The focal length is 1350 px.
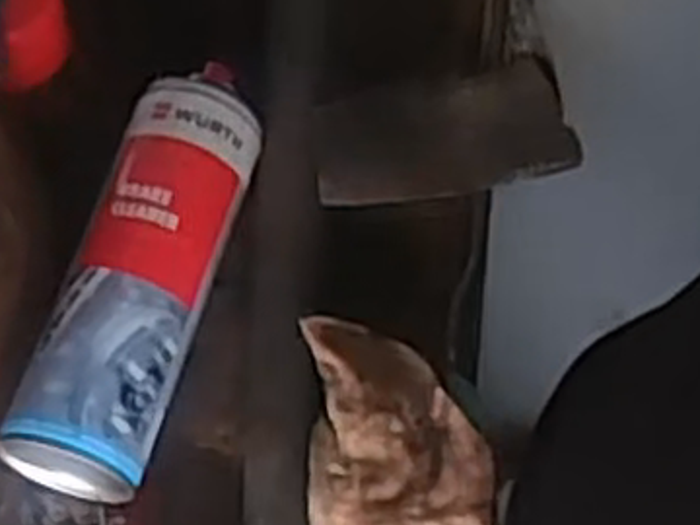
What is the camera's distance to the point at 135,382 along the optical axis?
1.905ft

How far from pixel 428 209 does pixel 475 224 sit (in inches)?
0.93

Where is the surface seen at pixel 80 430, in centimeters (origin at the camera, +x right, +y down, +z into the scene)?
(-11.4, 7.1, 56.5)

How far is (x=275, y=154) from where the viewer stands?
0.66 meters

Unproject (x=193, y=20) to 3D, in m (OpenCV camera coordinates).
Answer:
(-0.086, -0.134, 0.742)

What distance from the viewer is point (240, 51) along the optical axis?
0.75m

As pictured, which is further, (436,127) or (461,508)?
(436,127)

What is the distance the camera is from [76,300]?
595 millimetres

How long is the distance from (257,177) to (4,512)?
0.658ft

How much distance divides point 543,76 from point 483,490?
0.665 feet

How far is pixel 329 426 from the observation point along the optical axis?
584mm

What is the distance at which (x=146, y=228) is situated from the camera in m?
0.61

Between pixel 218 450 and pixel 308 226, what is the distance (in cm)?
11.6

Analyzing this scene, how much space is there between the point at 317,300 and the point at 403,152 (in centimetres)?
8.4

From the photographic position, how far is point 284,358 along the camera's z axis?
2.069ft

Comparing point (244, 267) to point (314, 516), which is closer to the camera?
point (314, 516)

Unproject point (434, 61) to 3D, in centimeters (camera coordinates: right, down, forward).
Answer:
(4.7, -11.3, 76.2)

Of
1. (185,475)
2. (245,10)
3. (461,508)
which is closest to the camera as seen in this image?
(461,508)

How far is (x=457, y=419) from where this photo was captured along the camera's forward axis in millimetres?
593

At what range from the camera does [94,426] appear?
56.7 centimetres

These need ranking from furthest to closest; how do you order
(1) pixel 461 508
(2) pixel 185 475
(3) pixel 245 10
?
(3) pixel 245 10 > (2) pixel 185 475 > (1) pixel 461 508

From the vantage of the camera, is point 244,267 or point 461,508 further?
point 244,267

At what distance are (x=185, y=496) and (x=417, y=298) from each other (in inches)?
5.65
